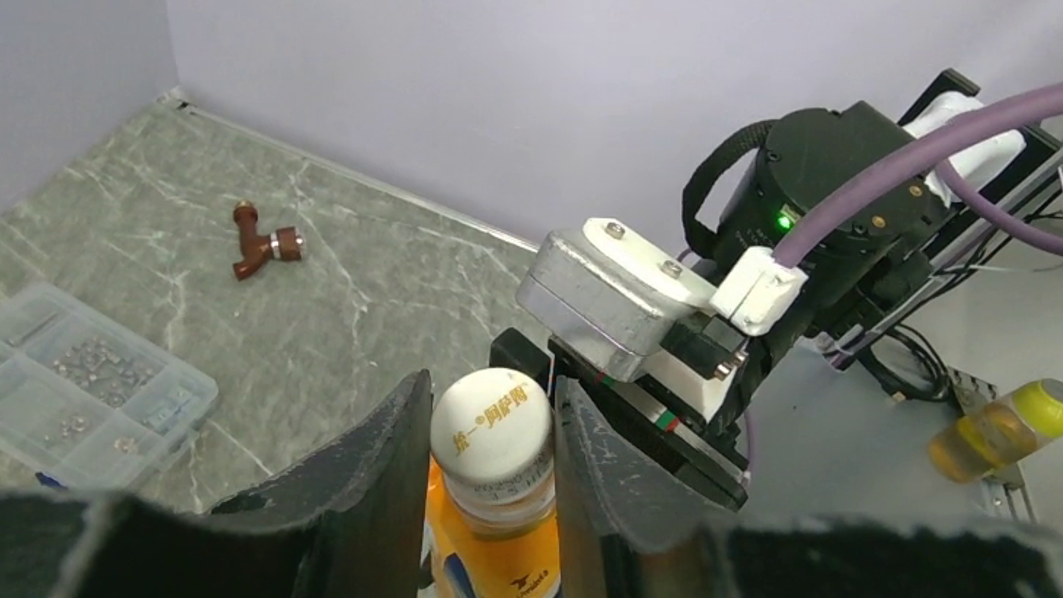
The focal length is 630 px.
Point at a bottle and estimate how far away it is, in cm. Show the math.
Position in the image: (1008, 429)
Edges: (992, 401), (1021, 457)
Size in the image = √((1021 - 992)² + (457 - 401)²) = 63 px
Real size ≈ 7.3 cm
Depth = focal length · real size / size in the image = 630 · 7.3 / 63 = 73.0 cm
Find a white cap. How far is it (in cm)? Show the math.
Position in the image: (492, 408)
Edges: (489, 368), (493, 504)
Size in the image = √((493 - 489)² + (504 - 368)²) = 136 px
Real size ≈ 3.0 cm
Depth = focal length · real size / size in the image = 630 · 3.0 / 136 = 13.9 cm
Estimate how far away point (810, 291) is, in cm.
23.3
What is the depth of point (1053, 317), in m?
1.045
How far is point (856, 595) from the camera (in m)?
0.031
